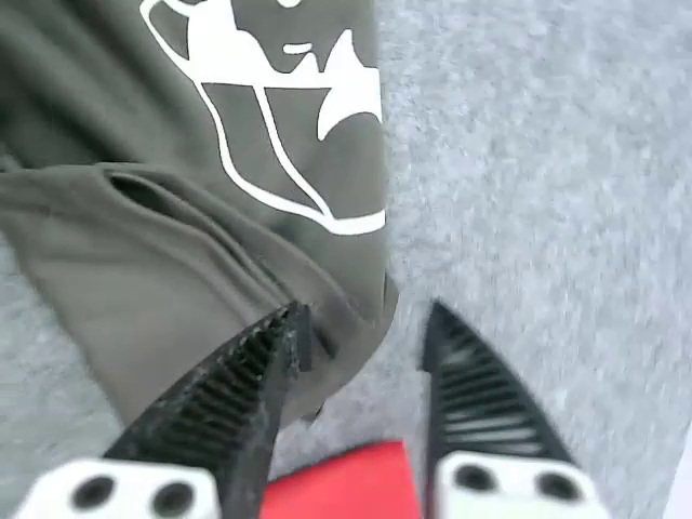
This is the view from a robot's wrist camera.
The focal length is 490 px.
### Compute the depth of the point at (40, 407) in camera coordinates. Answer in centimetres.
20 centimetres

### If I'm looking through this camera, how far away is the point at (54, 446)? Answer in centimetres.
20 centimetres

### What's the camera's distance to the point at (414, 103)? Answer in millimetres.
197 millimetres

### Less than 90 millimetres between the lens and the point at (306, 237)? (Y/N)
N

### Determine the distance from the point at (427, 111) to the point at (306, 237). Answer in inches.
3 inches

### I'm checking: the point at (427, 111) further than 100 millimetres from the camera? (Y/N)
Y

